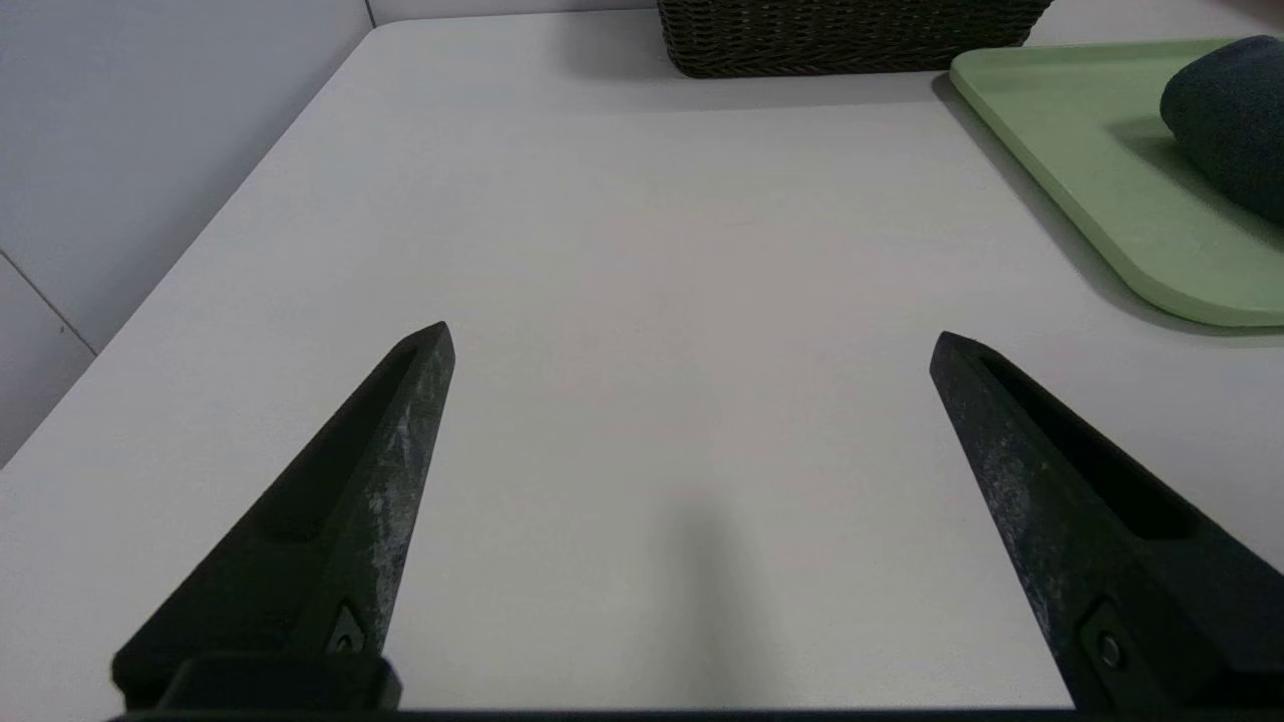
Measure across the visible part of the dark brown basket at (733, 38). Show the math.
Real size: about 23.7 cm
Opposite edges: (665, 38), (1025, 38)
Size in pixels = 1025 - 665 = 360 px
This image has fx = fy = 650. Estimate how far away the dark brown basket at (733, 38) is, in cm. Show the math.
Depth = focal length * real size / size in pixels = 650 * 23.7 / 360 = 42.8 cm
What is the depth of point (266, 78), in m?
0.41
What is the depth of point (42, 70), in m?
0.26
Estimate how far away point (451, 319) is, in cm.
27.1
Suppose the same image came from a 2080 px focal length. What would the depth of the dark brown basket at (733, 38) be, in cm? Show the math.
Depth = focal length * real size / size in pixels = 2080 * 23.7 / 360 = 136.9 cm
